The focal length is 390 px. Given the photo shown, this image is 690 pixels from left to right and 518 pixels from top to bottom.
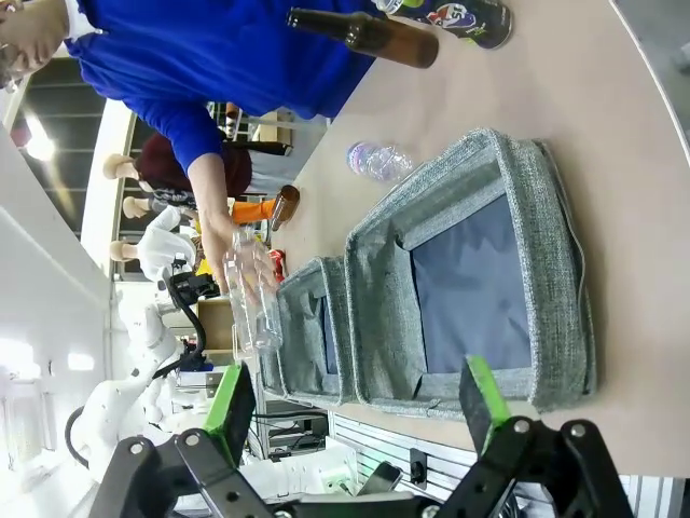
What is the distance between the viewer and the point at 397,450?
794 millimetres

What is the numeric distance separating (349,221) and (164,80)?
1.484 ft

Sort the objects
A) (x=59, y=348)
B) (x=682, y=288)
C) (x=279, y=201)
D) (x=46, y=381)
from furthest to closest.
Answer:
(x=59, y=348) → (x=46, y=381) → (x=279, y=201) → (x=682, y=288)

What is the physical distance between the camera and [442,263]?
436 mm

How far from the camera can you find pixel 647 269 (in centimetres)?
21.7

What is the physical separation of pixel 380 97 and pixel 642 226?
47.2 centimetres

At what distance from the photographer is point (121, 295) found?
539.2cm

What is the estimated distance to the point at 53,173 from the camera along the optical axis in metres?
4.29

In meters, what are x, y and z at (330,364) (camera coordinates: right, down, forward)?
(-0.030, 0.191, 0.742)

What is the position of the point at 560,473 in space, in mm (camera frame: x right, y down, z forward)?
(59, 57, 86)

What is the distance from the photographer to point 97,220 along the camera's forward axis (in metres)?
4.91

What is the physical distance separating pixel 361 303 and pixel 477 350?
0.554 ft

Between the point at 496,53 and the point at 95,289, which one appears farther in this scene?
the point at 95,289

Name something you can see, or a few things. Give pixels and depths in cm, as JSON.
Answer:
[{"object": "black can", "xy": [464, 14], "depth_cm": 30.6}]

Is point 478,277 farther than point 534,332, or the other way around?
point 478,277

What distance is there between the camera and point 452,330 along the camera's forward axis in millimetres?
420

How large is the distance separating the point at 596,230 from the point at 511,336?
0.418 feet

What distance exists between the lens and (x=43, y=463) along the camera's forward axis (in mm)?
2188
